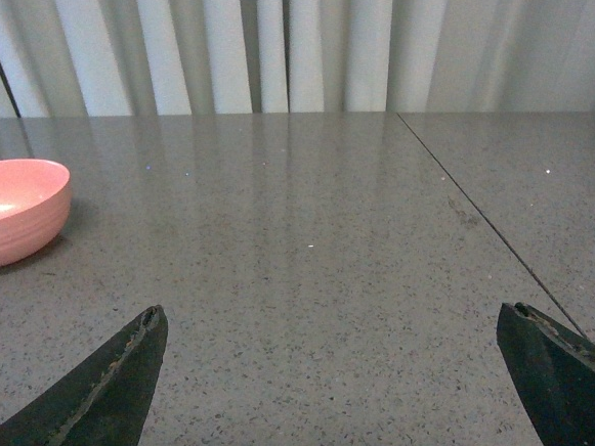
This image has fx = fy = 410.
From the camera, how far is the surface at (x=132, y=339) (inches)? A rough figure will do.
3 inches

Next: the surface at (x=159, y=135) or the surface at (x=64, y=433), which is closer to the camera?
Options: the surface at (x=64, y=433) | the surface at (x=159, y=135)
the surface at (x=64, y=433)

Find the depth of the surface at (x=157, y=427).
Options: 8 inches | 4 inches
8 inches

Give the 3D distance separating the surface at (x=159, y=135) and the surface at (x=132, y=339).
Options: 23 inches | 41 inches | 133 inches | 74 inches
23 inches

